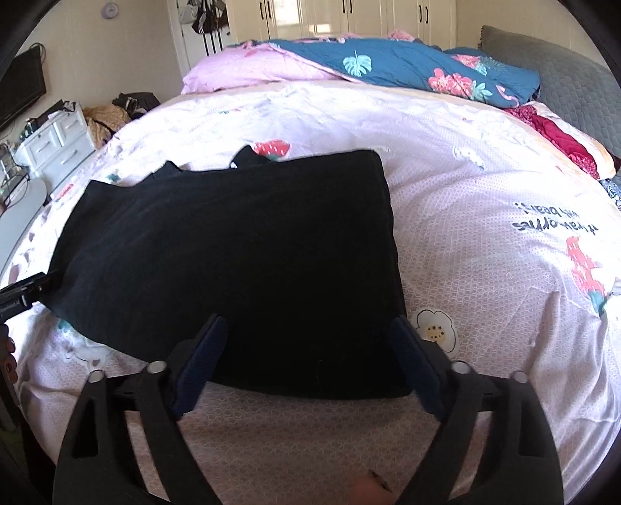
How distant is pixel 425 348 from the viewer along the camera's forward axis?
7.8 centimetres

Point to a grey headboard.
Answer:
[575,82]

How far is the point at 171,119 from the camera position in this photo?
485mm

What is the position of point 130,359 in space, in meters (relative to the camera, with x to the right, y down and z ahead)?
(-0.130, 0.076, 0.125)

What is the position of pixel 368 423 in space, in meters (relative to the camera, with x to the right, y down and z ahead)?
(0.030, 0.082, 0.093)

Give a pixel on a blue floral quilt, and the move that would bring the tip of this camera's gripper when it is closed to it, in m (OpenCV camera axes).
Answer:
(408, 66), offset (0.364, -0.729, 0.482)

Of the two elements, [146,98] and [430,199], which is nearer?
[430,199]

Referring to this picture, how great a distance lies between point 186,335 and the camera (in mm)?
126

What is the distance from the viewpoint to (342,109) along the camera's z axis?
40.7 cm

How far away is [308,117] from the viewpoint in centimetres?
39.3

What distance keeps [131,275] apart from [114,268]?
34mm

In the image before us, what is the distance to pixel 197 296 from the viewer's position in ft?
0.464

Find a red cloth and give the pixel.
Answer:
(559, 136)

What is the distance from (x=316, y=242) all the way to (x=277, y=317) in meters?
0.056

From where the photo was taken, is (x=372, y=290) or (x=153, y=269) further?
(x=153, y=269)

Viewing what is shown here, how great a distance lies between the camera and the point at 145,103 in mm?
1459

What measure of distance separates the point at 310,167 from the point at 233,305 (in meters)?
0.146

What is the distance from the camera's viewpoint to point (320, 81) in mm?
750

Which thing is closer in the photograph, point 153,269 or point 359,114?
point 153,269

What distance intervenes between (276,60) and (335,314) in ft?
3.669
